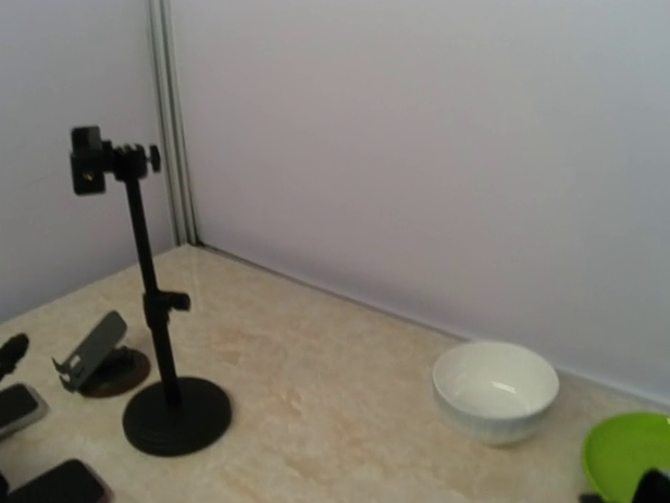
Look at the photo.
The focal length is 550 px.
> What depth does the camera see the point at (396, 223) at?
approx. 722 millimetres
> So how far away from us is the point at (661, 345) in this picture?
approx. 544 millimetres
> the camera and the point at (381, 118) less than 1000 millimetres apart?
yes
> Let me know the depth of the point at (262, 313).
approx. 749 millimetres
> Give the depth of the point at (69, 222) relative to the camera.
approx. 840 millimetres
> Could you check if the point at (143, 44) is closer to the camera than 2000 millimetres?
yes
> Give me the depth of the point at (178, 59).
approx. 889 millimetres
